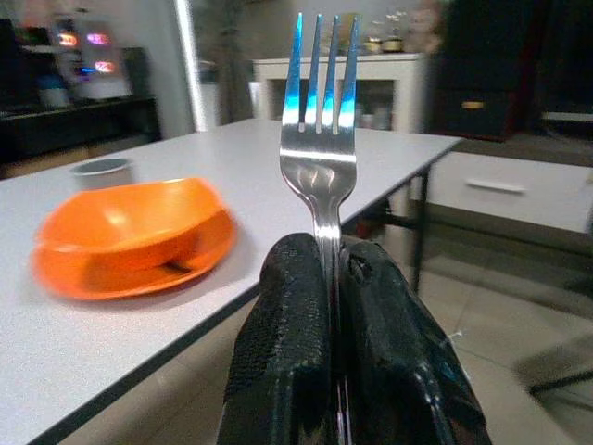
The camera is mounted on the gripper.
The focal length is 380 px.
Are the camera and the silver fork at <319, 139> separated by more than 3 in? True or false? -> true
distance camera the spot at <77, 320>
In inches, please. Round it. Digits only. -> 14
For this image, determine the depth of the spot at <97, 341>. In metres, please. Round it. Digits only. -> 0.32
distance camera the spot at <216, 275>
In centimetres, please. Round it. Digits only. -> 40
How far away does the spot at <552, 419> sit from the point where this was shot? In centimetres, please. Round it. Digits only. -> 93
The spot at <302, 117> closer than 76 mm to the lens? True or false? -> false
